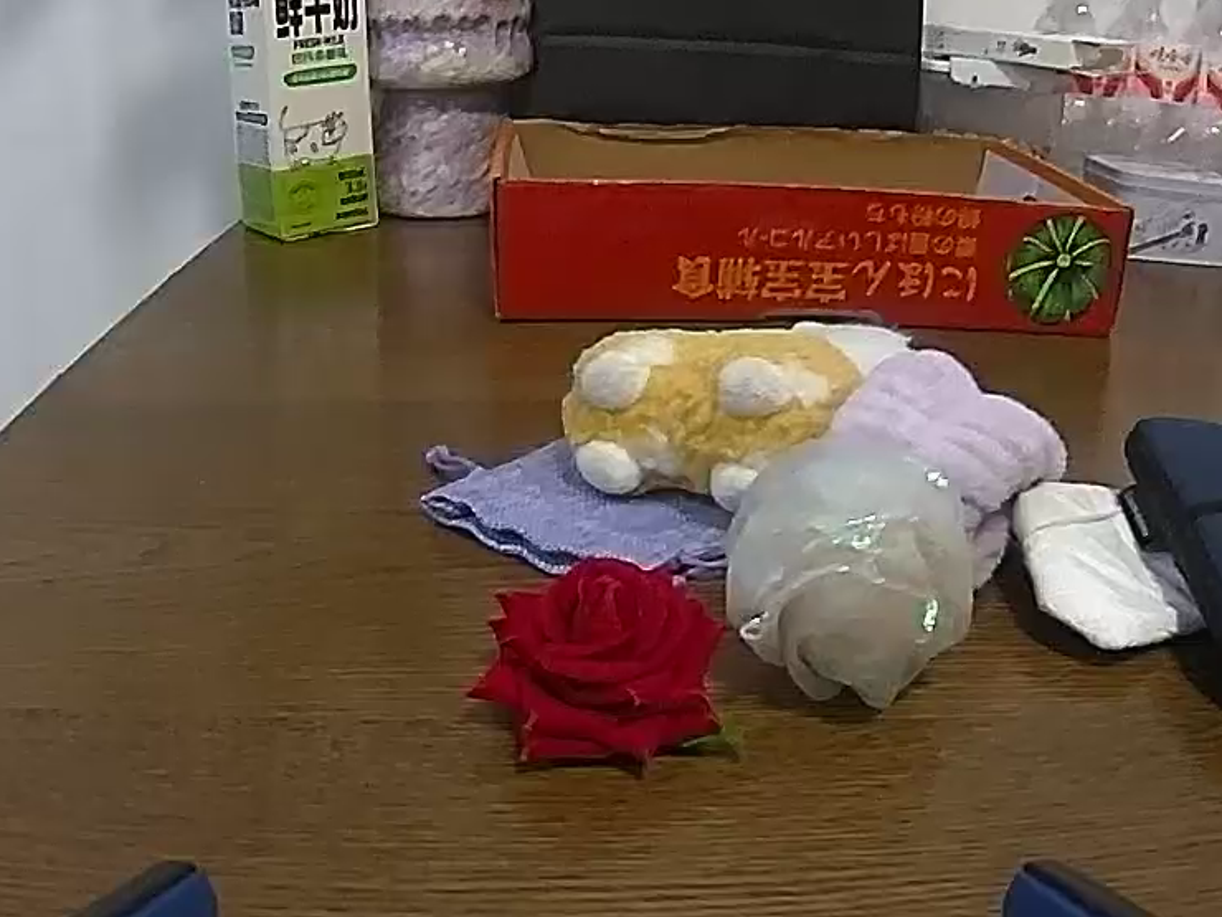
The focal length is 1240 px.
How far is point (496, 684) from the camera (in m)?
0.296
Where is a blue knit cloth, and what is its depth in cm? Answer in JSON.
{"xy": [529, 503], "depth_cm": 39.8}
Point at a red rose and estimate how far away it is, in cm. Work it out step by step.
Pixel: (603, 658)
Edge pixels: (488, 662), (713, 666)
Size in pixels = √((713 - 488)² + (666 - 662)²) = 225 px
Actual size ≈ 5.5 cm
Depth = focal length × actual size / size in pixels = 1240 × 5.5 / 225 = 30.3 cm
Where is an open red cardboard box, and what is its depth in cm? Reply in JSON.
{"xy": [809, 250], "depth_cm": 58.6}
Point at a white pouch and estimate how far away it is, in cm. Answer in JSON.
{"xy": [1097, 565], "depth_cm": 34.9}
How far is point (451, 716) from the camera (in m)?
0.308
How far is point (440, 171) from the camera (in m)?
0.805
